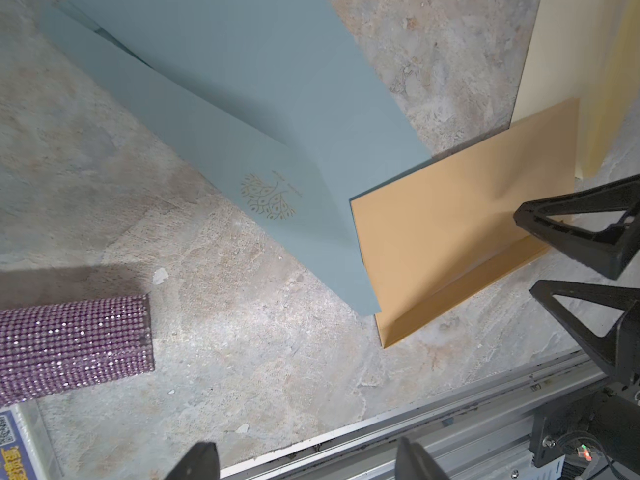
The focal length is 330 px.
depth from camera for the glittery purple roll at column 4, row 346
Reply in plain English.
4.9 in, roughly.
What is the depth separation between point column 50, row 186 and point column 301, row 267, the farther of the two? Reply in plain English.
Point column 301, row 267 is farther by 2.4 in.
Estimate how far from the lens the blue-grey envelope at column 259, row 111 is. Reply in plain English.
Estimated at 7.0 in.
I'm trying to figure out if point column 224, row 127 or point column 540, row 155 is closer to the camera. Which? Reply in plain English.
It's point column 224, row 127.
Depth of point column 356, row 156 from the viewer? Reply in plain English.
Roughly 8.1 in.
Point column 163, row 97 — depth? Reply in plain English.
Looks like 6.2 in.
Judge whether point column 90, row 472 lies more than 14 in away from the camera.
no
